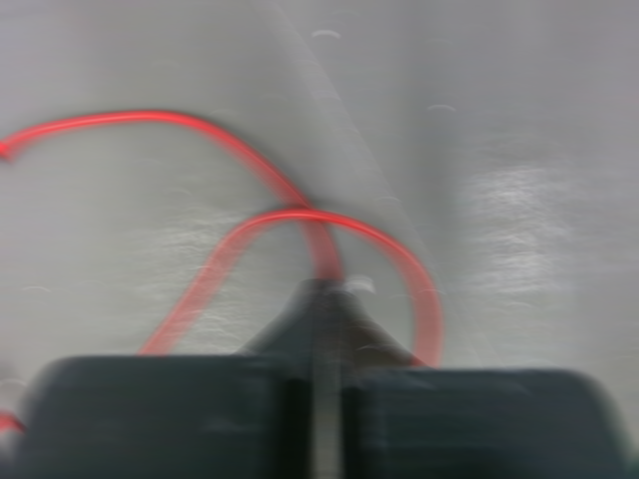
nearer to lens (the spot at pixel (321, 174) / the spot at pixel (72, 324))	The spot at pixel (321, 174).
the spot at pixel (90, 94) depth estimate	14.3 cm.
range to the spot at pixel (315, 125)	13.7 cm.
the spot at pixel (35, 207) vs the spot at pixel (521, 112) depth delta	2.7 cm.
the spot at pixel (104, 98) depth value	14.3 cm.
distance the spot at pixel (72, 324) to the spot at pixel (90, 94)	9.8 cm.
